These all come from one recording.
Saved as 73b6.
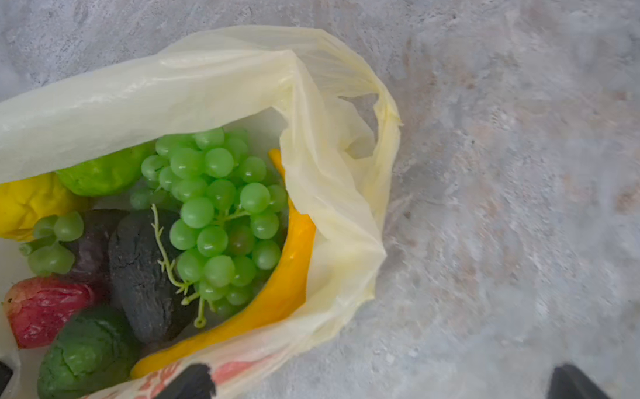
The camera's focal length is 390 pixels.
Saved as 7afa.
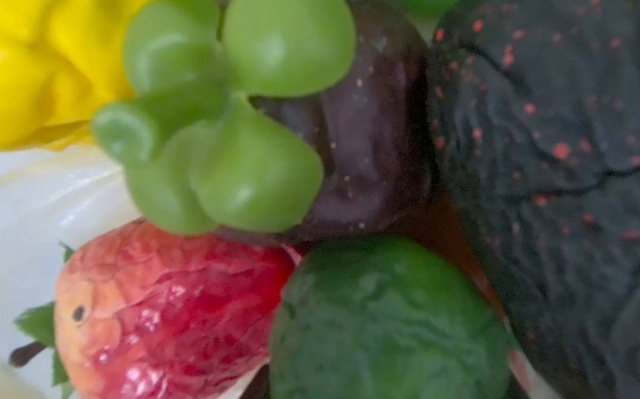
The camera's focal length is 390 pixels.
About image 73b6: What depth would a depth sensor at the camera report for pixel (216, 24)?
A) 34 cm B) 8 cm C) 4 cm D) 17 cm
A) 34 cm
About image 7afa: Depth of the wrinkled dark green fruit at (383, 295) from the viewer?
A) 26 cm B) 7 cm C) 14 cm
B) 7 cm
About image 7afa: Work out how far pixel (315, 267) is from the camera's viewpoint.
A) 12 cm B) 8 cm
B) 8 cm
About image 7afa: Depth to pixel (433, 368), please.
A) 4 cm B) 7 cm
B) 7 cm
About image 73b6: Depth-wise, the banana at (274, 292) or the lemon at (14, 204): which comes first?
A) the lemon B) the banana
B) the banana
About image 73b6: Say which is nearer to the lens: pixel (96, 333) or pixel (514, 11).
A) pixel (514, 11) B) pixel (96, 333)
A) pixel (514, 11)
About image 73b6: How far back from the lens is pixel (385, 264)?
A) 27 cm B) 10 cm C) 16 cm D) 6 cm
A) 27 cm
